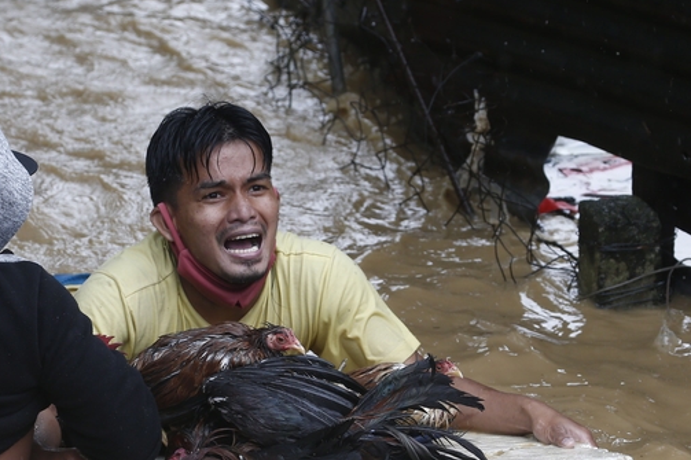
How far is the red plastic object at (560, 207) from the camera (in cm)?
674.6
